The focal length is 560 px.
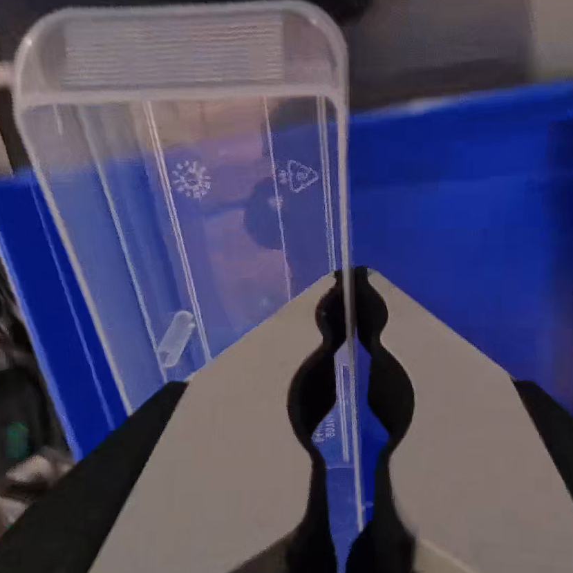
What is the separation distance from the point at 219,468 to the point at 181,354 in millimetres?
89

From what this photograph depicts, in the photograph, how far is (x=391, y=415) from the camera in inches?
4.04

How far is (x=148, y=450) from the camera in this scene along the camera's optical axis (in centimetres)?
8.4

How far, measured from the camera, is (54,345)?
1.087 feet

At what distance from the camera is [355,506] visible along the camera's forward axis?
0.633ft

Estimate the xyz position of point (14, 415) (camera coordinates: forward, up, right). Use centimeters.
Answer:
(45.7, -10.4, -20.7)

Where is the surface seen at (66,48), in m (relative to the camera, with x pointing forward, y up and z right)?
(0.118, 0.044, -0.041)

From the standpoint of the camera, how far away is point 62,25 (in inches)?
4.59

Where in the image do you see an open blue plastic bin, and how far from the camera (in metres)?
[483,218], 0.274 metres

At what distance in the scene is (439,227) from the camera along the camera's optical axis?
0.943 ft

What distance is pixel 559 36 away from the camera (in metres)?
0.24

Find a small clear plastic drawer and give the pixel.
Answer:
[189, 189]

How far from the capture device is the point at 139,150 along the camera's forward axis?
5.51 inches
